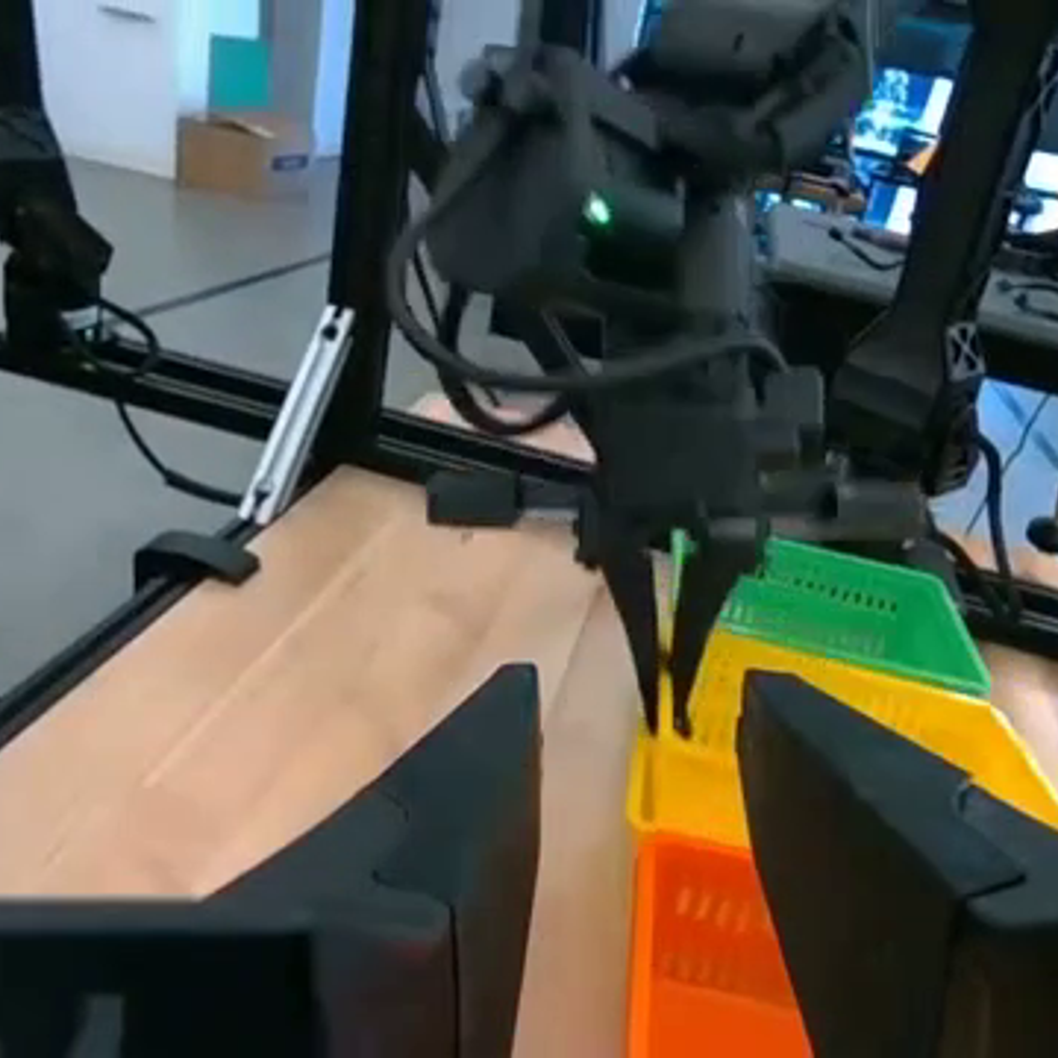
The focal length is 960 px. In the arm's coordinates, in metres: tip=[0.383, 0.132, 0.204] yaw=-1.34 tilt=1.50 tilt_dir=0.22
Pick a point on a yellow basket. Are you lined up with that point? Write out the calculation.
Yellow basket: at (695, 780)
Where the gripper would land if lowered straight down: below the image
Offset right in the image ≈ 0.081 m
Offset up in the image ≈ 0.240 m
Image right, in the arm's axes = (cos(yaw), sin(yaw)) = (cos(-1.34), sin(-1.34)) = (0.229, -0.973)
Image up, in the arm's axes = (-sin(yaw), cos(yaw)) = (0.973, 0.229)
Move = offset right × image right + offset up × image up = 0.081 × (0.229, -0.973) + 0.240 × (0.973, 0.229) = (0.252, -0.024) m
Goal = tip + move = (0.383, 0.132) + (0.252, -0.024) = (0.635, 0.108) m
Distance to move = √(0.252² + (-0.024)²) = 0.253 m
Lined up (within 0.02 m)? 0.253 ≥ 0.02, so no
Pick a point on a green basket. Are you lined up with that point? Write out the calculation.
Green basket: at (844, 606)
Where the gripper would land if lowered straight down: below the image
Offset right in the image ≈ 0.173 m
Offset up in the image ≈ 0.369 m
Image right, in the arm's axes = (cos(yaw), sin(yaw)) = (cos(-1.34), sin(-1.34)) = (0.229, -0.973)
Image up, in the arm's axes = (-sin(yaw), cos(yaw)) = (0.973, 0.229)
Move = offset right × image right + offset up × image up = 0.173 × (0.229, -0.973) + 0.369 × (0.973, 0.229) = (0.399, -0.084) m
Goal = tip + move = (0.383, 0.132) + (0.399, -0.084) = (0.782, 0.048) m
Distance to move = √(0.399² + (-0.084)²) = 0.408 m
Lined up (within 0.02 m)? 0.408 ≥ 0.02, so no
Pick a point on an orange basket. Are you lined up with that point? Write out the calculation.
Orange basket: at (706, 994)
Where the gripper would land if lowered straight down: below the image
Offset right in the image ≈ 0.078 m
Offset up in the image ≈ 0.142 m
Image right, in the arm's axes = (cos(yaw), sin(yaw)) = (cos(-1.34), sin(-1.34)) = (0.229, -0.973)
Image up, in the arm's axes = (-sin(yaw), cos(yaw)) = (0.973, 0.229)
Move = offset right × image right + offset up × image up = 0.078 × (0.229, -0.973) + 0.142 × (0.973, 0.229) = (0.156, -0.043) m
Goal = tip + move = (0.383, 0.132) + (0.156, -0.043) = (0.539, 0.089) m
Distance to move = √(0.156² + (-0.043)²) = 0.162 m
Lined up (within 0.02 m)? 0.162 ≥ 0.02, so no
